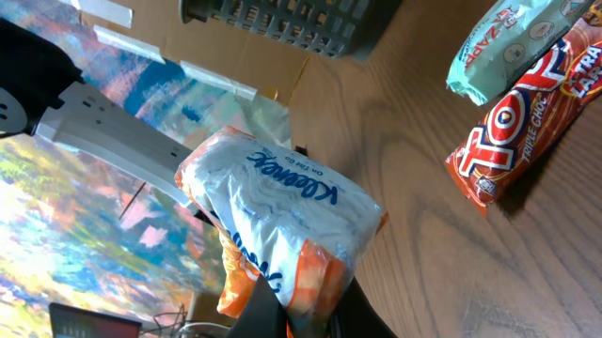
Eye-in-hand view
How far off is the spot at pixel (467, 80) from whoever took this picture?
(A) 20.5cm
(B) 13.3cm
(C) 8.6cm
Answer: A
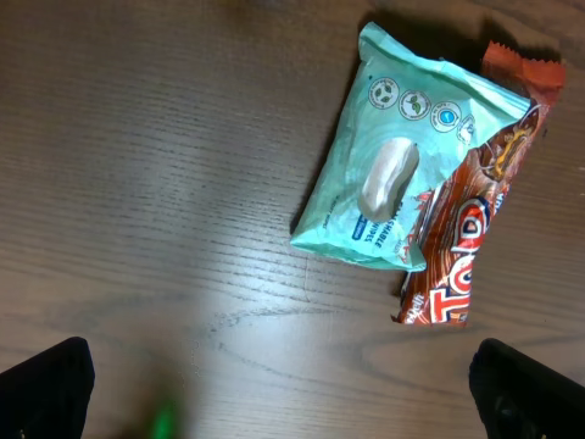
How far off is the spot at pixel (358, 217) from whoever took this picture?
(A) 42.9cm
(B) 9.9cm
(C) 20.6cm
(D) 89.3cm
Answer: C
